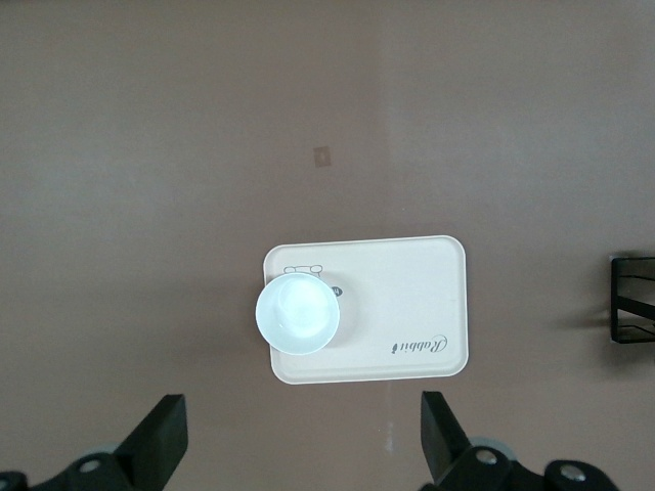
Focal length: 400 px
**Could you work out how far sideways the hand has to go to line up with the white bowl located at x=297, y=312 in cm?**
4.1cm left

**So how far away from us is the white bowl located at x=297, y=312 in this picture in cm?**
60.4cm

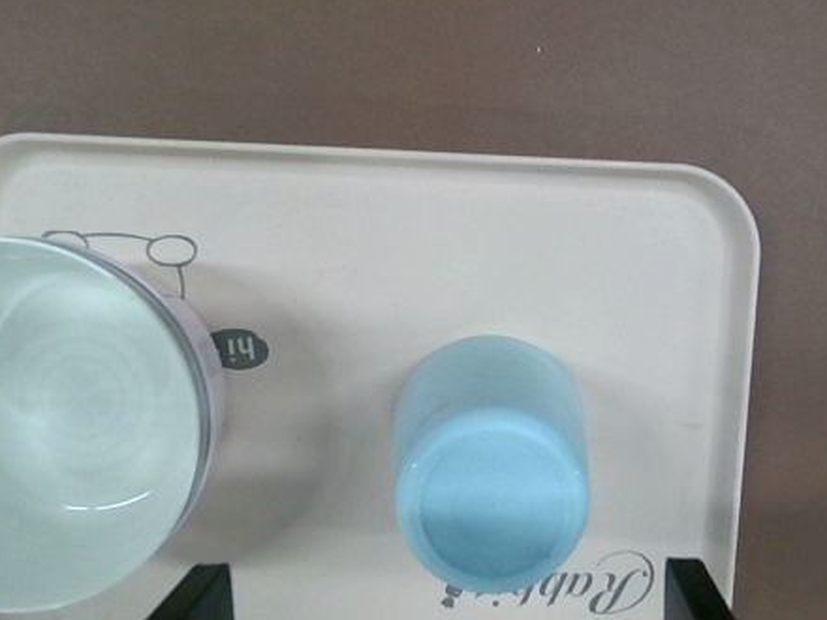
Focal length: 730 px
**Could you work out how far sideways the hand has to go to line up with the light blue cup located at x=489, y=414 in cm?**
0.8cm right

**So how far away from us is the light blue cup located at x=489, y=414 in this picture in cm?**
20.6cm

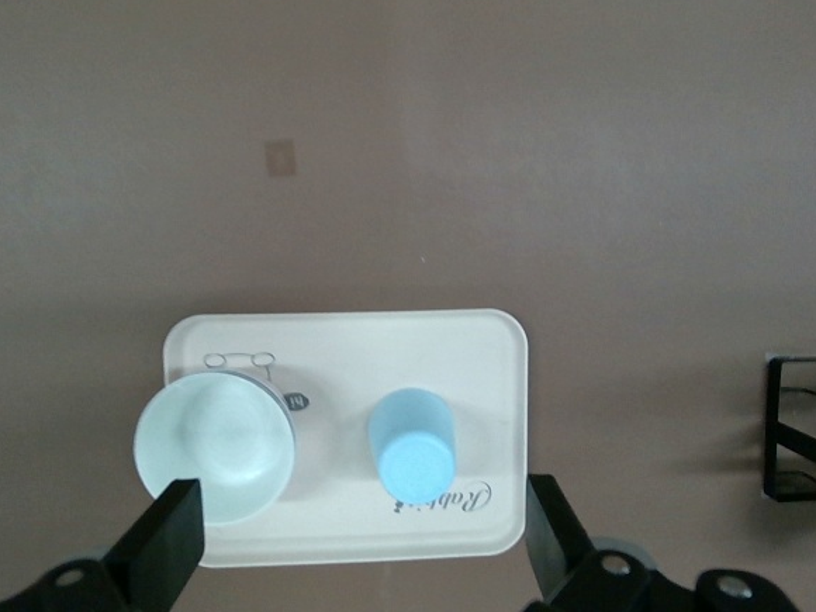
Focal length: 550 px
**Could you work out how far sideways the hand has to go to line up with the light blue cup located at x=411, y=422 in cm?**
1.8cm right

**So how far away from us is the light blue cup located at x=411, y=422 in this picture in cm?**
40.7cm

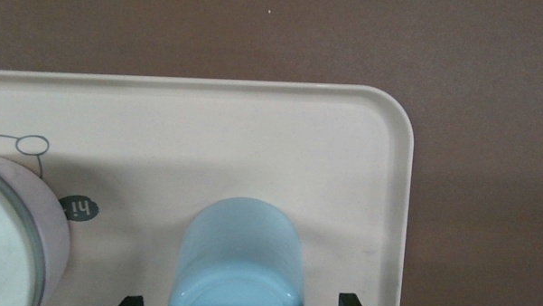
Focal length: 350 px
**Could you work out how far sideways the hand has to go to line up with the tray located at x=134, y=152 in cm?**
6.8cm left

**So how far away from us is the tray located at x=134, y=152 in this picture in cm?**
20.8cm

